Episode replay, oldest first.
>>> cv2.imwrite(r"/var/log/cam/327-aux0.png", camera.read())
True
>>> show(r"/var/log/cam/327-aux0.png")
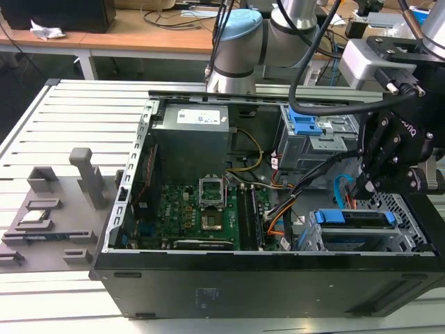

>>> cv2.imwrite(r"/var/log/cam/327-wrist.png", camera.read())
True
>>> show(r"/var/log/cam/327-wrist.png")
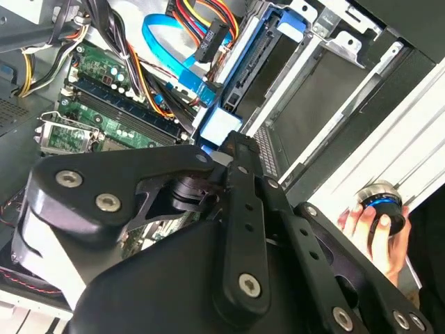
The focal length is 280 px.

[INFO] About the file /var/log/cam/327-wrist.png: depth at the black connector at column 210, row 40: 0.151 metres
